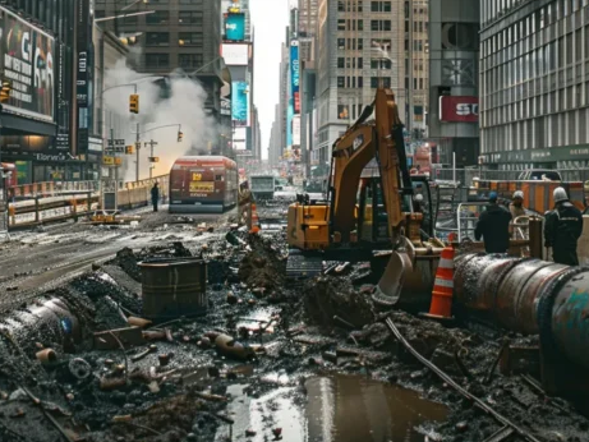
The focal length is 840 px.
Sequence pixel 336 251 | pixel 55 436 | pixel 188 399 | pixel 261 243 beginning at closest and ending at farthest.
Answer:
pixel 55 436
pixel 188 399
pixel 336 251
pixel 261 243

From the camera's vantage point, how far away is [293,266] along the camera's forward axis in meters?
16.8

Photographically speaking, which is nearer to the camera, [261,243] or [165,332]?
[165,332]

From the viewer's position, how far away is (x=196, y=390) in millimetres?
8246

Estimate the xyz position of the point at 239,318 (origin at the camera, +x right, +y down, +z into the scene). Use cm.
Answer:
(-83, 147, 1272)

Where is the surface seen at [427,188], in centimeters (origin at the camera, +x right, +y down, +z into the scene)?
(244, -60, 1576)

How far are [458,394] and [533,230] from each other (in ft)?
28.1

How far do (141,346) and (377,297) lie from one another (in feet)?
13.0

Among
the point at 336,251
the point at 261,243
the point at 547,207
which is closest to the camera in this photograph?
the point at 336,251

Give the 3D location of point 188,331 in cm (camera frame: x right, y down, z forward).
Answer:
(-144, 150, 1141)

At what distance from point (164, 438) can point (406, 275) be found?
586cm

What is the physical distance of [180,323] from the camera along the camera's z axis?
1187 cm

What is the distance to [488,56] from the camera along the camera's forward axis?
80.6 meters

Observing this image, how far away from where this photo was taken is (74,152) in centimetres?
7465

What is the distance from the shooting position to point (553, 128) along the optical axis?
6444cm

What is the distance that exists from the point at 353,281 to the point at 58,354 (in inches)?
312

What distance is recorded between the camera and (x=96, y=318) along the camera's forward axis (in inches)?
460

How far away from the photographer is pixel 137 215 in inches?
1871

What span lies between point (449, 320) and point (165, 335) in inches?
146

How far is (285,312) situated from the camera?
500 inches

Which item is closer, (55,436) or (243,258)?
(55,436)

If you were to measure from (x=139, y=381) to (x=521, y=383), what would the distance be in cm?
374

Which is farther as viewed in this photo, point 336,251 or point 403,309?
point 336,251
